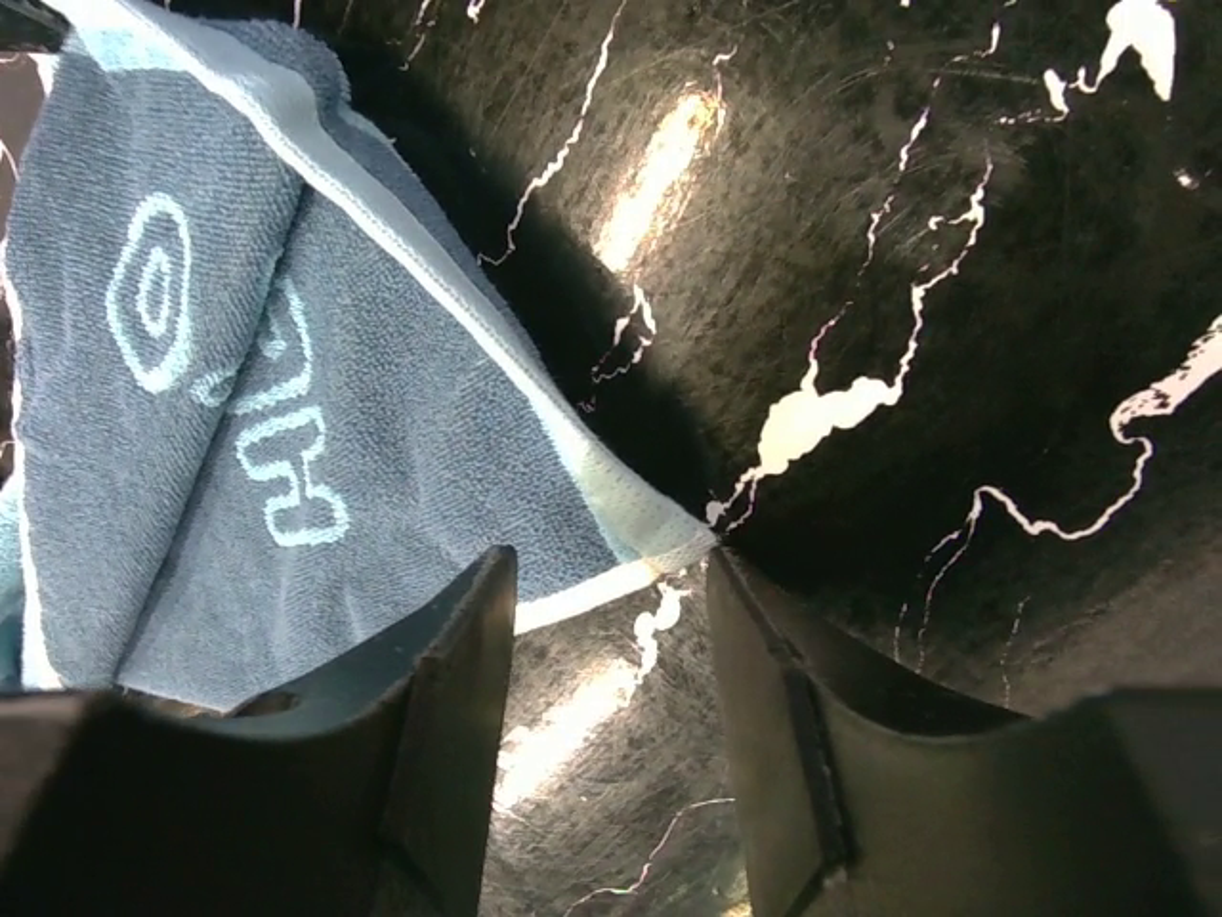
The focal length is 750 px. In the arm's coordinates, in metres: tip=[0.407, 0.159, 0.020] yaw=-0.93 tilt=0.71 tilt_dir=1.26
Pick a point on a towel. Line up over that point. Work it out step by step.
Towel: at (287, 409)
Spot straight below the gripper: (609, 564)
Gap right in the image ≈ -0.090 m
Gap up in the image ≈ 0.022 m
Image right, in the arm's axes = (cos(yaw), sin(yaw)) = (cos(-0.93), sin(-0.93)) = (0.598, -0.802)
Image up, in the arm's axes = (-sin(yaw), cos(yaw)) = (0.802, 0.598)
Move = gap right × image right + gap up × image up = -0.090 × (0.598, -0.802) + 0.022 × (0.802, 0.598) = (-0.036, 0.085) m
Target = tip + move = (0.407, 0.159) + (-0.036, 0.085) = (0.371, 0.244) m
Distance to move = √((-0.036)² + 0.085²) = 0.092 m
Lined up to begin with (within 0.02 m)? 0.092 ≥ 0.02, so no
